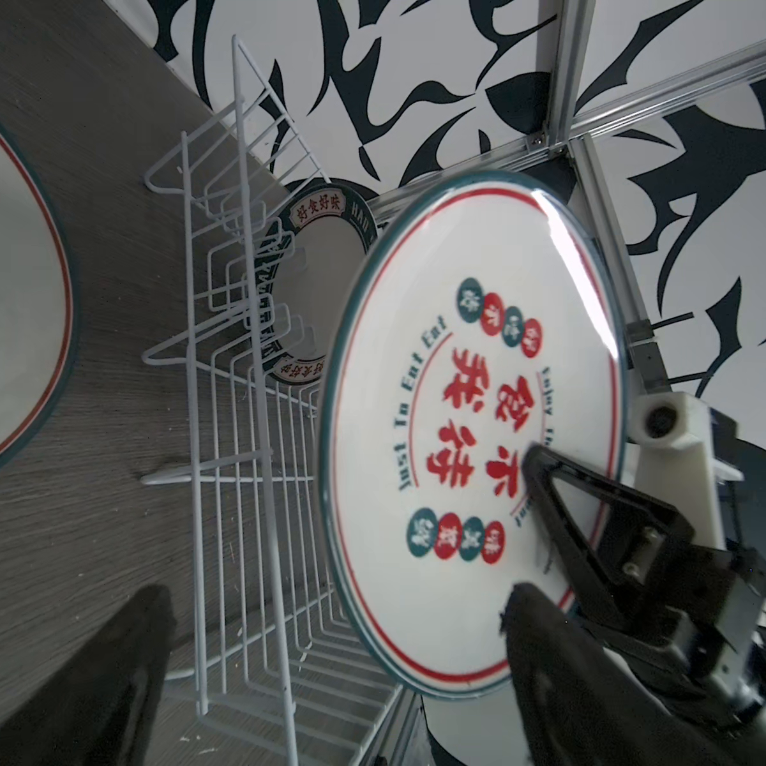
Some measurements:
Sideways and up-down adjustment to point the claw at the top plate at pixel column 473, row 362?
6.3 centimetres to the right, 0.5 centimetres up.
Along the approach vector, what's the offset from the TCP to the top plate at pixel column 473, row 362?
10.7 centimetres.
